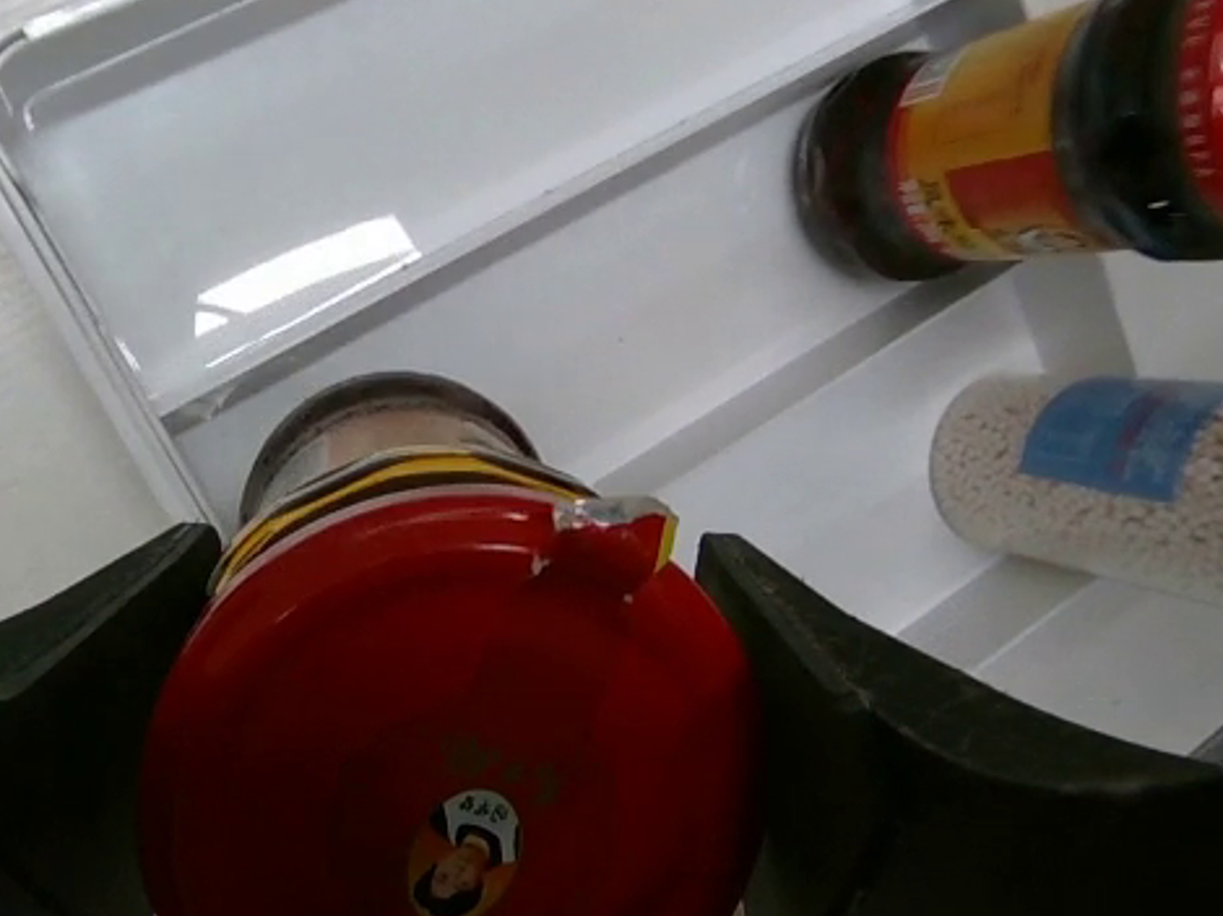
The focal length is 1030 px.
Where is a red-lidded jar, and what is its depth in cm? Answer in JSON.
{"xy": [451, 805], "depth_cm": 10.1}
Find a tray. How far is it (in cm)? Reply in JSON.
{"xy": [456, 123], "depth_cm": 27.6}
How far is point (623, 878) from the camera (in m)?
0.10
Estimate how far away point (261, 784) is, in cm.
9.8
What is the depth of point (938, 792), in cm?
6.8
